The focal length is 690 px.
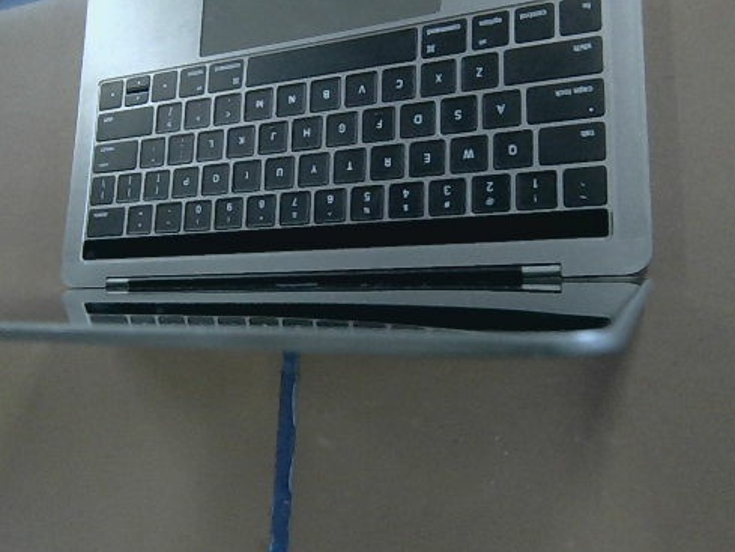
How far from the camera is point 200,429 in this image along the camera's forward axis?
13.68 inches

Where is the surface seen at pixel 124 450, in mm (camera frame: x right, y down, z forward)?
(-128, 91, 365)

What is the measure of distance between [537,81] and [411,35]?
0.066m

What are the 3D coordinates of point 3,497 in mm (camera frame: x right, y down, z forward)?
(-206, 125, 393)

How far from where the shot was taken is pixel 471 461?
29.3cm

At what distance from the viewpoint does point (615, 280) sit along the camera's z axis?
275mm

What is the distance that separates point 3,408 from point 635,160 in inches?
14.30

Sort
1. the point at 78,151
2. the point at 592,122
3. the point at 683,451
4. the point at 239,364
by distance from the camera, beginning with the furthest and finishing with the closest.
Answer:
1. the point at 78,151
2. the point at 239,364
3. the point at 592,122
4. the point at 683,451

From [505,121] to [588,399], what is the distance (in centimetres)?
12.0

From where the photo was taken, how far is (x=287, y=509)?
1.060ft

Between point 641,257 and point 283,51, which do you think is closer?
point 641,257

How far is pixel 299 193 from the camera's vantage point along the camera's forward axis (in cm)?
33.4

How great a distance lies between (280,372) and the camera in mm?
334

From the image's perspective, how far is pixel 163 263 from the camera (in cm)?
36.1

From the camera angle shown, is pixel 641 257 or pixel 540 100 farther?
pixel 540 100

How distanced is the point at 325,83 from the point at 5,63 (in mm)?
247

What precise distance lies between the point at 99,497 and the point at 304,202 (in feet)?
0.626

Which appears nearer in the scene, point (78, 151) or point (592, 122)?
point (592, 122)

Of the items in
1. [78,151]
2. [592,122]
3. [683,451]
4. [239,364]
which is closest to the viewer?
[683,451]

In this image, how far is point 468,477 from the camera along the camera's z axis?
293 mm

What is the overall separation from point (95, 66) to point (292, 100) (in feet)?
0.459

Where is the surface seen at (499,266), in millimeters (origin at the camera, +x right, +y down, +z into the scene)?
(55, -4, 291)

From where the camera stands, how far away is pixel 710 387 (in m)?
0.262
